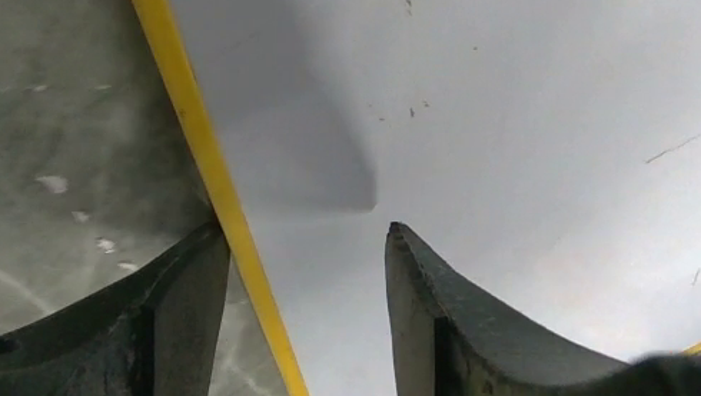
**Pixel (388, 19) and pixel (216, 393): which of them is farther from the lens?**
The more distant is pixel (216, 393).

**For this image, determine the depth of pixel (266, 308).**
Estimated at 17.4 cm.

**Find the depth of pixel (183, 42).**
I'd say 11.7 cm.

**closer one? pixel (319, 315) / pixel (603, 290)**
Pixel (319, 315) is closest.

